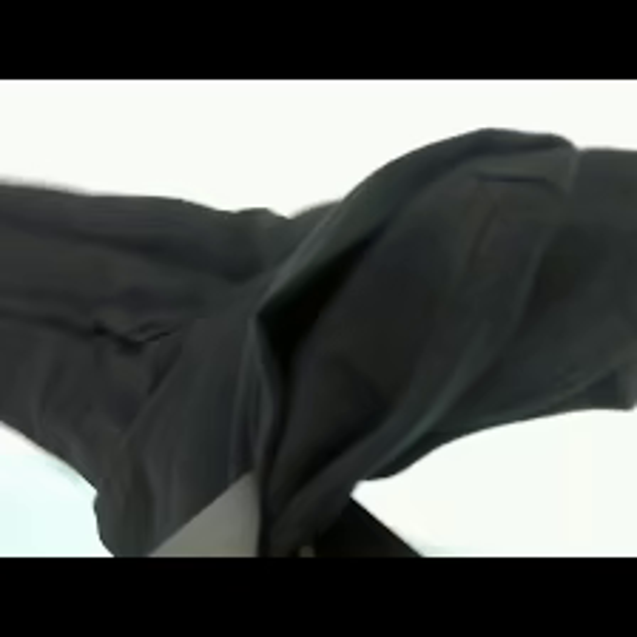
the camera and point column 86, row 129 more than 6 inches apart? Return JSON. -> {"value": true}
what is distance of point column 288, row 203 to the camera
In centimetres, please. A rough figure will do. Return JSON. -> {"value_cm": 31}
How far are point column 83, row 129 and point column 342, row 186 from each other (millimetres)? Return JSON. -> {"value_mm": 167}
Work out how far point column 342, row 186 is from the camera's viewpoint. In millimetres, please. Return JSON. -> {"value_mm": 300}
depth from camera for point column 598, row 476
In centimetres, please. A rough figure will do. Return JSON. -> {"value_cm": 26}
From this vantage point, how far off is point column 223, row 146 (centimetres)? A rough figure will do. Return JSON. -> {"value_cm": 33}
